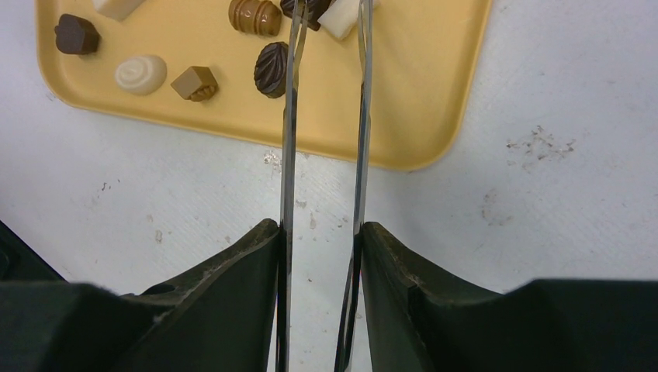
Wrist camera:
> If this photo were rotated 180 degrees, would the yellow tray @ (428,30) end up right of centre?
No
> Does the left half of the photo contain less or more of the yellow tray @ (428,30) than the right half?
Less
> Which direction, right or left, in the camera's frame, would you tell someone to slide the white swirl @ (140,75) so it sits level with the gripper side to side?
Right
